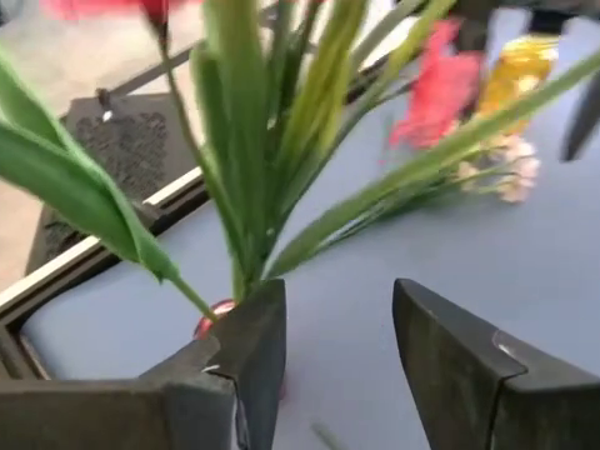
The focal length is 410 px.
- the spot at column 141, row 365 depth value (inches): 12.8
- Euclidean the spot at column 465, row 59–the spot at column 21, row 75 (inches): 85.0
- farther target (the spot at column 315, row 388, the spot at column 465, row 59): spot at column 315, row 388
- farther object (the spot at column 88, row 200 | the spot at column 21, row 75): spot at column 21, row 75
- the spot at column 475, row 95 vs the spot at column 110, row 361 nearer: spot at column 475, row 95
- est. distance the spot at column 88, row 200 to the spot at column 475, row 95 (inches): 8.0
